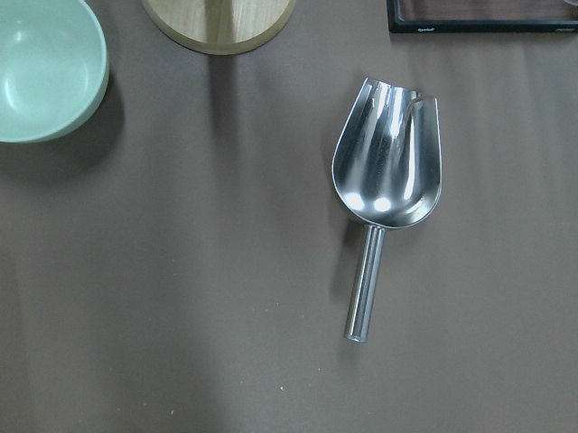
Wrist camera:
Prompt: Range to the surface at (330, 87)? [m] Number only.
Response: 0.396

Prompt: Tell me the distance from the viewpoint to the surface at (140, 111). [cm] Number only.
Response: 37.8

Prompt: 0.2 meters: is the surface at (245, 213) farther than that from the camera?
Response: Yes.

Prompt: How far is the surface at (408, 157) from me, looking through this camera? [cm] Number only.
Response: 37.4

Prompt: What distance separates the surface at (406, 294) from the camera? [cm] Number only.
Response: 38.9

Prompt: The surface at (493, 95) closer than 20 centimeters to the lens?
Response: No.

